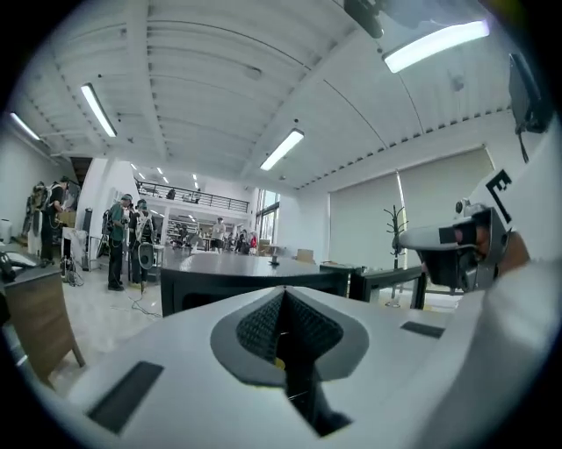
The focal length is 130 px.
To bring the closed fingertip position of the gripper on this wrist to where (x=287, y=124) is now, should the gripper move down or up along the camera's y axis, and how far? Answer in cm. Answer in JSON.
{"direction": "up", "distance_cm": 156.0}

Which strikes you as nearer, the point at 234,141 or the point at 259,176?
the point at 234,141

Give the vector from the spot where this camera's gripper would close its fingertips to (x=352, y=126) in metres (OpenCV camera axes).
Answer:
(1.064, -1.535, 1.497)

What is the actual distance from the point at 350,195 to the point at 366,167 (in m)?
0.76

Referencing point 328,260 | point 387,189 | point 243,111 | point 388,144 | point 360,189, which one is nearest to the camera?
point 243,111

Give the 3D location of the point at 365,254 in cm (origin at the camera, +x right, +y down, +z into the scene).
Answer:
(172.2, 64.2, 242.7)

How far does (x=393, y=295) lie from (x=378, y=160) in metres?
2.38

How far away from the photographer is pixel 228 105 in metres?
1.38

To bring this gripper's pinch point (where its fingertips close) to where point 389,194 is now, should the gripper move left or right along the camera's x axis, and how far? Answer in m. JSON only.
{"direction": "right", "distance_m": 2.052}

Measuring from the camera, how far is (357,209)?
2.69 metres

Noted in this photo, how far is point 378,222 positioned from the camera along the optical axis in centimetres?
228.7

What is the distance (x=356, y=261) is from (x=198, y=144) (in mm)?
4054

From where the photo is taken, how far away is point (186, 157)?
2.52 meters

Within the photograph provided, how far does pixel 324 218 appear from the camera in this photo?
323.4 cm

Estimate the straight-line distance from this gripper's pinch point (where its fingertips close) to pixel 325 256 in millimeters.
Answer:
3265

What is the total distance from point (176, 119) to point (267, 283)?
276.0cm

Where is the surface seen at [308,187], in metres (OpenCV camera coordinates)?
(0.792, -1.092, 3.824)

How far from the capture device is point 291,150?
2.35 meters

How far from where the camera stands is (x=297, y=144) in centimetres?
217.3

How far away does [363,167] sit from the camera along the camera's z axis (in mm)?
2376

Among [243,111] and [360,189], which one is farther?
[360,189]

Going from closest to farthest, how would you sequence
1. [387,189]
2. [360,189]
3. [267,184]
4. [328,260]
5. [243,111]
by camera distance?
[243,111] → [387,189] → [360,189] → [328,260] → [267,184]

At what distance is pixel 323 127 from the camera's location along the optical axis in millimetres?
1725

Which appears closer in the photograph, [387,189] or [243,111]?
[243,111]

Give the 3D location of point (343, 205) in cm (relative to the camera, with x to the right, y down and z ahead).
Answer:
(148.6, -43.7, 300.5)

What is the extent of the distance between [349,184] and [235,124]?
2.56 meters

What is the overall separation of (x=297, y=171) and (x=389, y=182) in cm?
204.8
